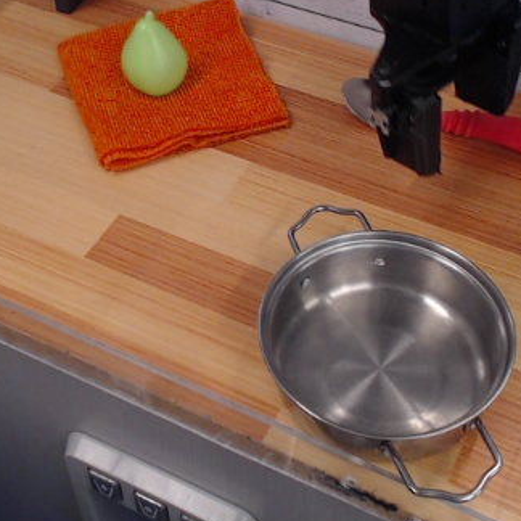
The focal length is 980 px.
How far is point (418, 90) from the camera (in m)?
0.412
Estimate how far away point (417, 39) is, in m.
0.414
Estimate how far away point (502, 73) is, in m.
0.456
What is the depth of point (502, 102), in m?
0.467
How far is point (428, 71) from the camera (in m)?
0.426
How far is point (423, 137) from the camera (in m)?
0.419
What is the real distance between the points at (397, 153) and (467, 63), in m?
0.051
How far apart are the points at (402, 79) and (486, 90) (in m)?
0.076
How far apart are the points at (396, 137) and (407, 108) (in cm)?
3.4
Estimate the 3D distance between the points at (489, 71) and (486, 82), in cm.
0.7
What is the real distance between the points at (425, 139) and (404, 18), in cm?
5.3
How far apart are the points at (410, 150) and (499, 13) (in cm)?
7.4
